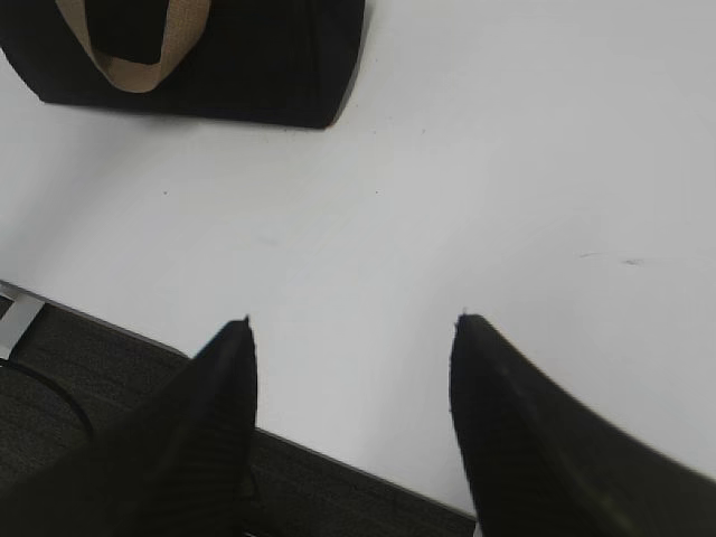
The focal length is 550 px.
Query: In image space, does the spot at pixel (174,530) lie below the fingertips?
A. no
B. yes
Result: B
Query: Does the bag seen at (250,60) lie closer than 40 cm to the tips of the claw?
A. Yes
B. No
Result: A
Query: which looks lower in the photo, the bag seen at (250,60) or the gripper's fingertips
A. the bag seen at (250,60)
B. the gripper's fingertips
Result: B
